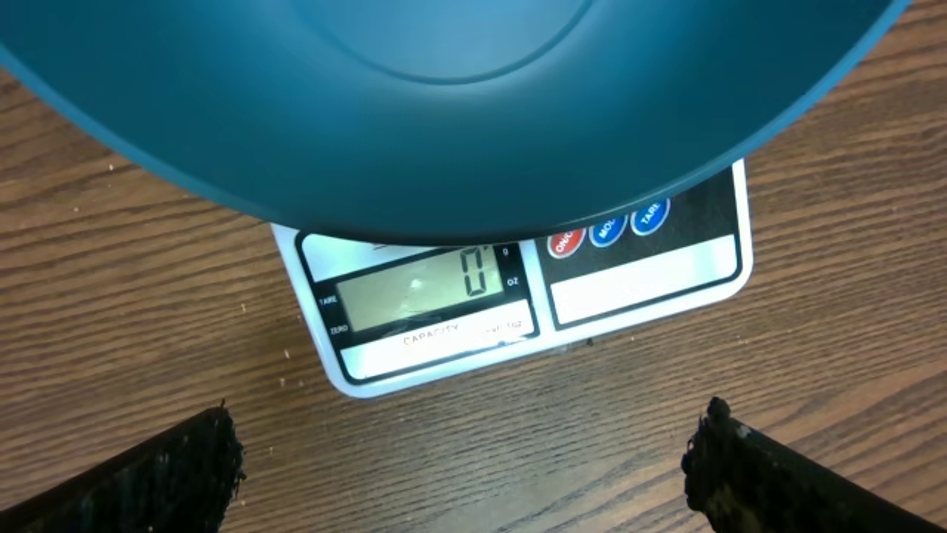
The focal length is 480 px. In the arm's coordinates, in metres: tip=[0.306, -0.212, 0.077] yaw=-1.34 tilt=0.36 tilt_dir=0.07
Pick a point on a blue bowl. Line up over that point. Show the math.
Blue bowl: pixel (382, 120)
Where the gripper would land: (460, 347)
Offset right in the picture ≈ -0.022 m
Offset up in the picture ≈ 0.070 m
Picture right, in the arm's axes = (cos(yaw), sin(yaw)) = (cos(-1.34), sin(-1.34)) = (0.229, -0.973)
Picture up, in the arm's axes = (-sin(yaw), cos(yaw)) = (0.973, 0.229)
Move = offset right * picture right + offset up * picture up = -0.022 * (0.229, -0.973) + 0.070 * (0.973, 0.229) = (0.063, 0.037) m
Target = tip + move = (0.306, -0.212) + (0.063, 0.037) = (0.369, -0.175) m
Length of the move = sqrt(0.063^2 + 0.037^2) = 0.073 m
Already lined up (within 0.02 m)? 0.073 >= 0.02, so no
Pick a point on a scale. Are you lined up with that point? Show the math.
Scale: pixel (422, 313)
Where the gripper would land: (460, 347)
Offset right in the picture ≈ -0.013 m
Offset up in the picture ≈ 0.012 m
Picture right, in the arm's axes = (cos(yaw), sin(yaw)) = (cos(-1.34), sin(-1.34)) = (0.229, -0.973)
Picture up, in the arm's axes = (-sin(yaw), cos(yaw)) = (0.973, 0.229)
Move = offset right * picture right + offset up * picture up = -0.013 * (0.229, -0.973) + 0.012 * (0.973, 0.229) = (0.009, 0.015) m
Target = tip + move = (0.306, -0.212) + (0.009, 0.015) = (0.315, -0.197) m
Length of the move = sqrt(0.009^2 + 0.015^2) = 0.017 m
Lined up (within 0.02 m)? 0.017 < 0.02, so yes
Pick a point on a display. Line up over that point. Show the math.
Display: pixel (452, 279)
Where the gripper would land: (460, 347)
Offset right in the picture ≈ -0.003 m
Offset up in the picture ≈ 0.024 m
Picture right, in the arm's axes = (cos(yaw), sin(yaw)) = (cos(-1.34), sin(-1.34)) = (0.229, -0.973)
Picture up, in the arm's axes = (-sin(yaw), cos(yaw)) = (0.973, 0.229)
Move = offset right * picture right + offset up * picture up = -0.003 * (0.229, -0.973) + 0.024 * (0.973, 0.229) = (0.023, 0.008) m
Target = tip + move = (0.306, -0.212) + (0.023, 0.008) = (0.329, -0.204) m
Length of the move = sqrt(0.023^2 + 0.008^2) = 0.024 m
Already lined up (within 0.02 m)? 0.024 >= 0.02, so no
